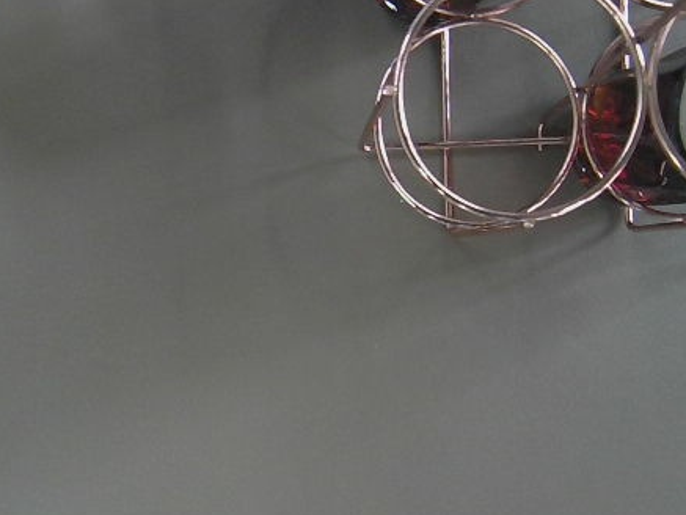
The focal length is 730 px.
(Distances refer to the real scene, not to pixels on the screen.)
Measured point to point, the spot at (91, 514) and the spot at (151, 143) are 18.9 centimeters apart.
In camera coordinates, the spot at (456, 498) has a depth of 36.9 centimeters.
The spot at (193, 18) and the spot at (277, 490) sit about 24.0 centimeters from each other.
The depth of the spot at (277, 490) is 36.2 centimeters.
